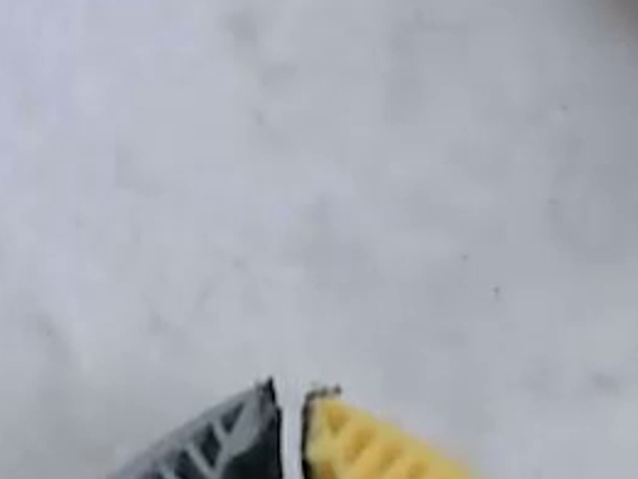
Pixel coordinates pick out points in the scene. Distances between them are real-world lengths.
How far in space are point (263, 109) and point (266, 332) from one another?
5.0 centimetres

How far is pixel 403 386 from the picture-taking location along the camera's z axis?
0.192 meters

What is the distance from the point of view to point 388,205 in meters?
0.210

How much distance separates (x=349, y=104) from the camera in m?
0.219

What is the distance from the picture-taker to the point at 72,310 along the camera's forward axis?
0.206m

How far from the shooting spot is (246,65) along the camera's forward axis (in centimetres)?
22.6

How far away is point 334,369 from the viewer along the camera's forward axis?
19.5 cm

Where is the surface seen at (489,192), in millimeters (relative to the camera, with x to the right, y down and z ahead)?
(32, -9, 208)

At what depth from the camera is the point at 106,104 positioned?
22.8cm

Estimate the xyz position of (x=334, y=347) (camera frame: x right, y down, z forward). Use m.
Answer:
(0.003, 0.019, 0.197)

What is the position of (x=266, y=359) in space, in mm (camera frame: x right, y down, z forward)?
(-9, 21, 198)

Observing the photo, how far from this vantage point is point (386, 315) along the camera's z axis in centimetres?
19.9

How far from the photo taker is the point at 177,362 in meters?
0.201

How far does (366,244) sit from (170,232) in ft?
0.127

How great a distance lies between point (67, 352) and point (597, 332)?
96mm

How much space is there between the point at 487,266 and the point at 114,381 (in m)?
0.071

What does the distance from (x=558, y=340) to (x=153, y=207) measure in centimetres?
8.2

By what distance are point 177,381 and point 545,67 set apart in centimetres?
9.3
